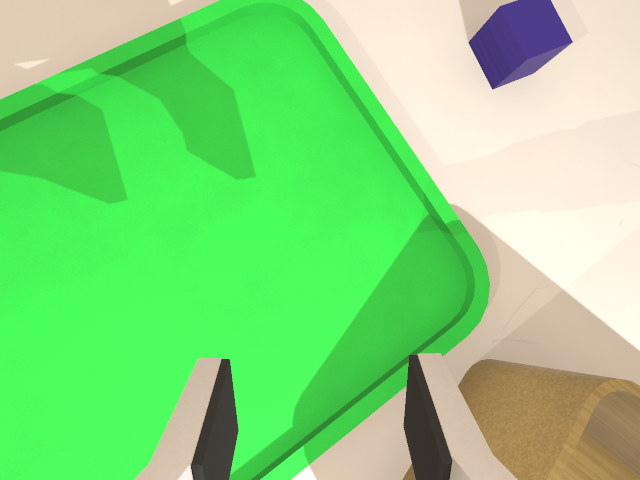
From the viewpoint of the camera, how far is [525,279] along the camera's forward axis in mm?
229

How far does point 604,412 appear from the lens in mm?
178

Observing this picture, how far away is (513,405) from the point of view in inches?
6.69

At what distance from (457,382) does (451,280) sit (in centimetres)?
4.8

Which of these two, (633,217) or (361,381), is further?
(633,217)

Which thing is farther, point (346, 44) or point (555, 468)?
point (346, 44)

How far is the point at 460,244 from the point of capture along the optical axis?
21.4 cm

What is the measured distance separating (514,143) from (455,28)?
0.072 meters

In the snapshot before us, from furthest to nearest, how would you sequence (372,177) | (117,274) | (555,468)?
(372,177) > (117,274) > (555,468)

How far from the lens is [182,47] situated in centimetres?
21.1

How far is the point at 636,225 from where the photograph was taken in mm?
249

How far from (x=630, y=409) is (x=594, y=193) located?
13.0 cm

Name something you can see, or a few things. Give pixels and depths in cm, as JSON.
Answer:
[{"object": "tray", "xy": [215, 247], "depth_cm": 19.8}, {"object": "cube", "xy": [519, 40], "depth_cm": 21.7}]

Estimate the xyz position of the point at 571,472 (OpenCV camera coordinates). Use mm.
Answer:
(120, 111, 213)

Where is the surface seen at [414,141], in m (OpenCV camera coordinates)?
(0.049, -0.051, 0.230)

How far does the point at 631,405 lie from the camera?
0.155m

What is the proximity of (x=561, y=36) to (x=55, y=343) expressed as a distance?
0.891 ft

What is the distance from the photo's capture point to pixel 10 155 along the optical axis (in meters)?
0.188
